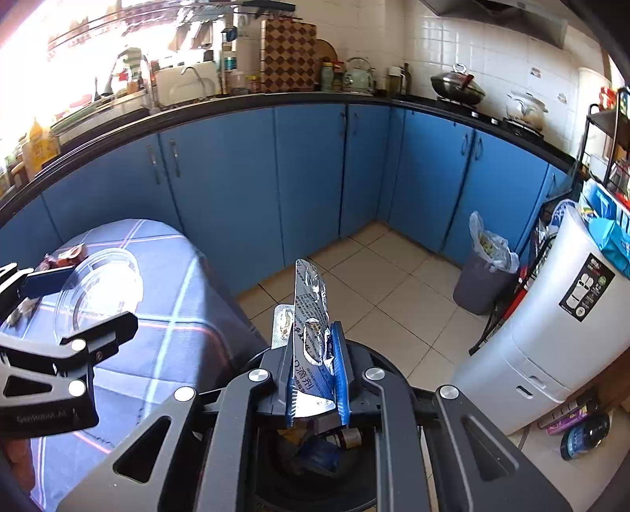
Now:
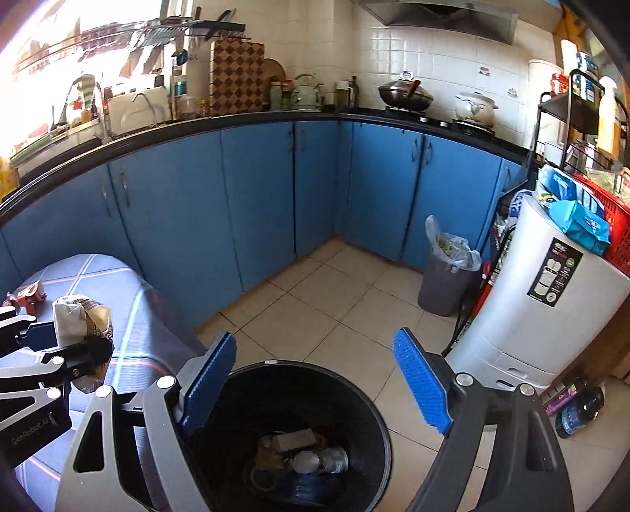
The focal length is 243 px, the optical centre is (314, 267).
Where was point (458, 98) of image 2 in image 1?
[509, 97]
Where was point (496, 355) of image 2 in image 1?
[521, 361]
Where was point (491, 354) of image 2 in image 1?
[517, 358]
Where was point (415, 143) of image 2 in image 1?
[466, 137]
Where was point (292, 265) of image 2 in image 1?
[334, 245]
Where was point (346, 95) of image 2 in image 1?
[398, 82]
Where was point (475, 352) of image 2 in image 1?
[502, 354]
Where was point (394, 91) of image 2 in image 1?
[446, 82]
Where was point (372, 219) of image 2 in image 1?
[417, 208]
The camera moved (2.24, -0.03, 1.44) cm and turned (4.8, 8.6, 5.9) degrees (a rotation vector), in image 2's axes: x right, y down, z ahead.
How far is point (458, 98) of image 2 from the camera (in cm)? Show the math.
Match in image 1: (509, 97)
Lens distortion: too large to triangulate
Depth ≈ 88.1 cm
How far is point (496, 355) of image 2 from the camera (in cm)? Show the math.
Match in image 1: (521, 361)
Lens distortion: too large to triangulate
Depth ≈ 44.8 cm
